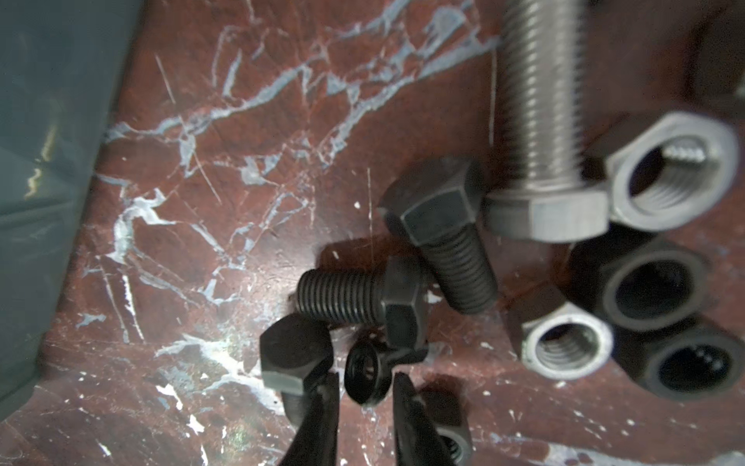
Q1. If every pixel's x is replaced by image width minus x, does the black bolts located at [342, 298] then sit to the right or left of the long bolt located at [540, 101]? Return JSON.
A1. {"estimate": "right"}

Q2. If I nudge the long bolt located at [540, 101] closer to the black bolts located at [342, 298], which way does it travel in the photo, left or right? Return JSON.
A2. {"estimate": "left"}

